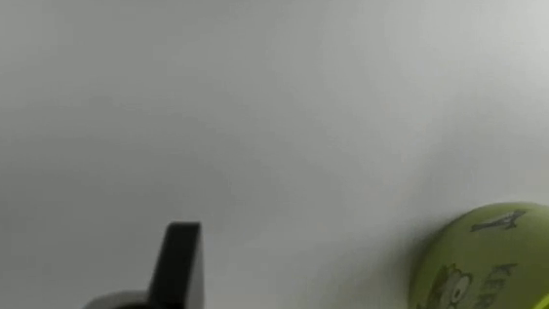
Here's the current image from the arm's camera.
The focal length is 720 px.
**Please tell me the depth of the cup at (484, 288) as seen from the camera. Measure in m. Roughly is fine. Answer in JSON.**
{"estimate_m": 0.22}

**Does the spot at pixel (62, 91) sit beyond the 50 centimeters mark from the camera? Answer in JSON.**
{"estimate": false}

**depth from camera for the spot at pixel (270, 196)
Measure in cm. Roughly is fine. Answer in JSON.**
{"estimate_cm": 28}

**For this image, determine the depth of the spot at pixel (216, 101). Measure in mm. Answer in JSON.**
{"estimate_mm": 271}

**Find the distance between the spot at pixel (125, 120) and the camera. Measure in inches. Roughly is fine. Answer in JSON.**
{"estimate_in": 11}

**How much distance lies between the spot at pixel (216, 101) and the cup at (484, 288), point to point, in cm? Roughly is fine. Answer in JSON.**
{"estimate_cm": 12}

